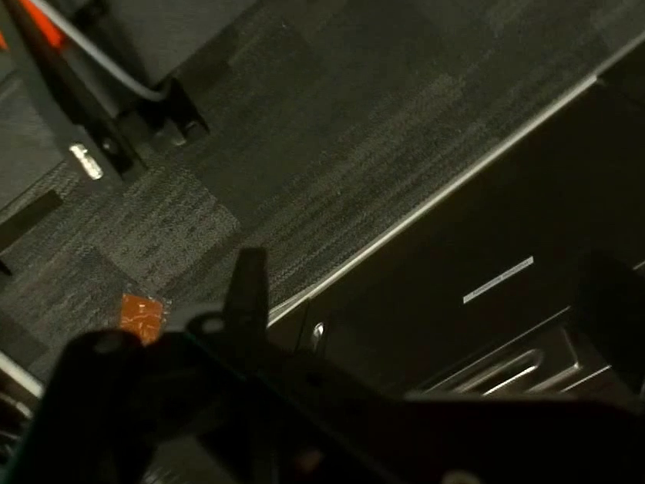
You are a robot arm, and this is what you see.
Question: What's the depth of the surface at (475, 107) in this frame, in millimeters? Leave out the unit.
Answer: 1112

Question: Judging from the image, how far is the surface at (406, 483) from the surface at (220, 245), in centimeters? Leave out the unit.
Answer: 125.3

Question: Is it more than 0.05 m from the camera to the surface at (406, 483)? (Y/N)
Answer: Y

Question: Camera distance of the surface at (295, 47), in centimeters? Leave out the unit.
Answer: 109.4

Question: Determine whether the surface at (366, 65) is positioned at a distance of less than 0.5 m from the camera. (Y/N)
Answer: N

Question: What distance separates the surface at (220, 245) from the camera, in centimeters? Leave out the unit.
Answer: 129.8

